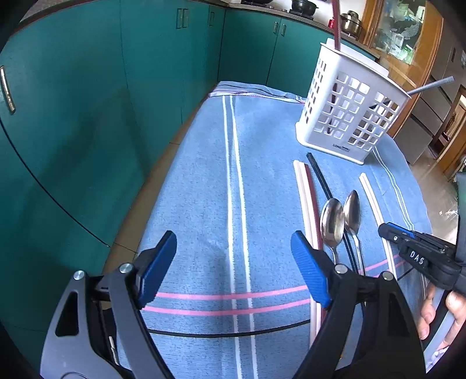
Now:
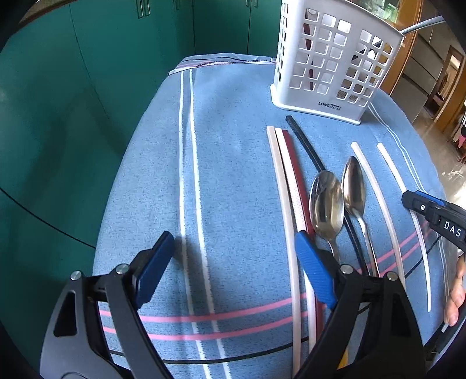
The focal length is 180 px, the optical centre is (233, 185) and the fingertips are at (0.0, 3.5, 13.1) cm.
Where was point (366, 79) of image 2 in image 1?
[373, 130]
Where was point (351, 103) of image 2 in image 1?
[358, 147]
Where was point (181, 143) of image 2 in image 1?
[228, 162]
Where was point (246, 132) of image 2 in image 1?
[278, 162]
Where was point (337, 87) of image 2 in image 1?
[350, 134]
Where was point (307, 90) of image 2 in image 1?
[326, 134]
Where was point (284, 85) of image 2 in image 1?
[310, 128]
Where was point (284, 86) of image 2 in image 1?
[310, 128]
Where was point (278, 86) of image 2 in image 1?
[304, 127]
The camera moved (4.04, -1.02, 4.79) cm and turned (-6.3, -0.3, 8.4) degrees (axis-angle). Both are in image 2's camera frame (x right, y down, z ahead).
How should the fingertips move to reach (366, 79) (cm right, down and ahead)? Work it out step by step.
In image 1: (373, 130)
Lens distortion: too large to triangulate
Estimated depth: about 14.0 cm
Right of the camera: about 15.9 cm
Down from the camera: about -12.5 cm
From the fingertips = (right, down, depth) - fingertips = (15.9, -12.5, 14.0) - (0.0, 3.5, 13.1) = (15.9, -16.0, 0.9) cm
If I closed now, would that point be between the fingertips? no
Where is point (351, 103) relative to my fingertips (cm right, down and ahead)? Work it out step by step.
In image 1: (358, 147)
Lens distortion: too large to triangulate
Estimated depth: about 17.9 cm
Right of the camera: about 15.4 cm
Down from the camera: about -10.6 cm
From the fingertips = (right, down, depth) - fingertips = (15.4, -10.6, 17.9) - (0.0, 3.5, 13.1) = (15.4, -14.1, 4.8) cm
If I closed now, would that point be between the fingertips? no
